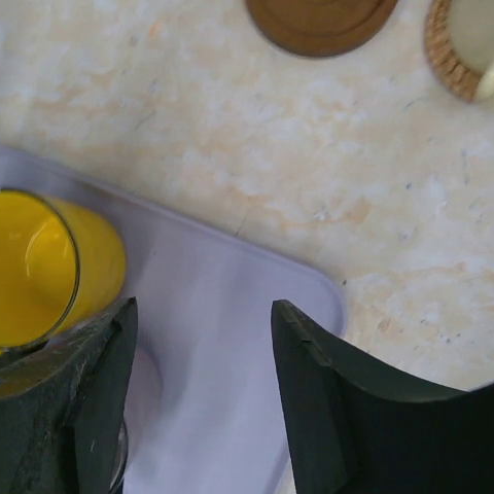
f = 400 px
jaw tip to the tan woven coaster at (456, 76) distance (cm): 25
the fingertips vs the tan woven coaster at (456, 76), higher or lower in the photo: lower
